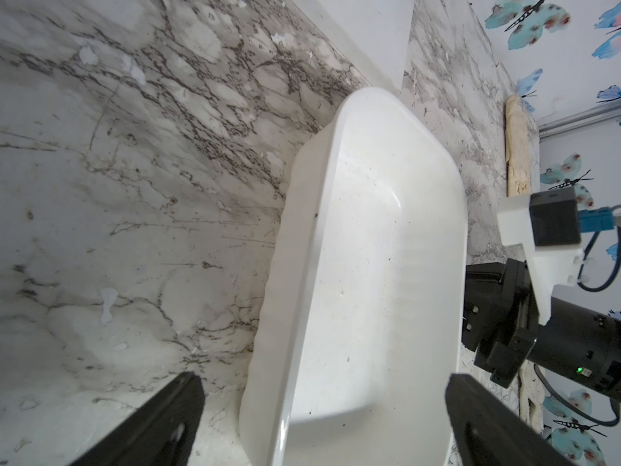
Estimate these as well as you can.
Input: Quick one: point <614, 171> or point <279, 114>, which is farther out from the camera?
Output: point <614, 171>
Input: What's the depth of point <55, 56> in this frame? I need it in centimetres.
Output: 12.5 cm
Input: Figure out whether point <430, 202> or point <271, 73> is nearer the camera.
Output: point <271, 73>
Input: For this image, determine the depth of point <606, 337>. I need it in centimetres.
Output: 17.2 cm
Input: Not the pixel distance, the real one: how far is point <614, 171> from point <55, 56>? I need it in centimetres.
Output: 96.0 cm
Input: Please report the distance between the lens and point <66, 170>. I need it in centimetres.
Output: 12.4 cm
